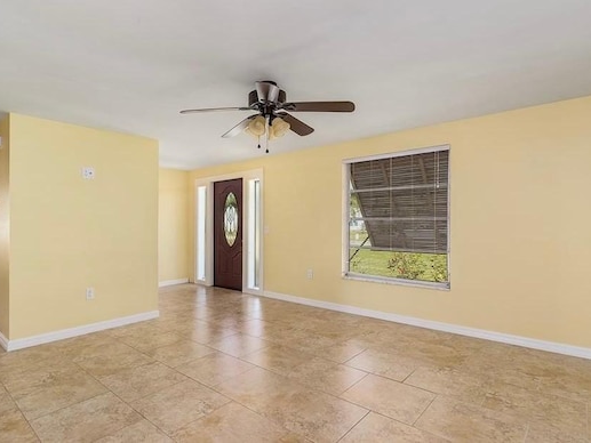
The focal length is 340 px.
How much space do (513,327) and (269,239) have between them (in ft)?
11.1

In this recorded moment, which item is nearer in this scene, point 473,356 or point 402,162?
point 473,356

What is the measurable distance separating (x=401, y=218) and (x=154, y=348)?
10.3ft

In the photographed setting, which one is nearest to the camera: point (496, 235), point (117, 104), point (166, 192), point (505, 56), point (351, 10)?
point (351, 10)

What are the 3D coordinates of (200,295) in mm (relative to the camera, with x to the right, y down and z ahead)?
(-1617, 1246, 5677)

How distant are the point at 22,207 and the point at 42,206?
18 centimetres

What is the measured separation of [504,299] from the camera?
142 inches

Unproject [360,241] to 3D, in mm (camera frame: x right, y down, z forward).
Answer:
(867, 271, 4727)

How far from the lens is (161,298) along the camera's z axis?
17.6 feet

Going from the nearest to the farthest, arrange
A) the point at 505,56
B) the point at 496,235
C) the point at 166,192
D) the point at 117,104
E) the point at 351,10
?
the point at 351,10 → the point at 505,56 → the point at 117,104 → the point at 496,235 → the point at 166,192

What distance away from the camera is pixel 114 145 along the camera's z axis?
3.90m

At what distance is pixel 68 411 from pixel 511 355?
360cm

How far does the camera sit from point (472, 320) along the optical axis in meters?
3.78

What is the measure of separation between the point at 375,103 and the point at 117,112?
2.45 m

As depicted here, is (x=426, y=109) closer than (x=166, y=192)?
Yes

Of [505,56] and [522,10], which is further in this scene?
[505,56]

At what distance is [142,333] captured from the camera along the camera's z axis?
3.63 metres

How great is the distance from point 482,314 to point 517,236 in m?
0.87

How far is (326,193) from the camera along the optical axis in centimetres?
491

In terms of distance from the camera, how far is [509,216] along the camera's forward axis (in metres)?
3.59

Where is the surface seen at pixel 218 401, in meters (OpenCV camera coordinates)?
(-0.52, 1.22, 2.29)

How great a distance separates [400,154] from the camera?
14.0ft

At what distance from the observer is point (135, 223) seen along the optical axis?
13.5ft
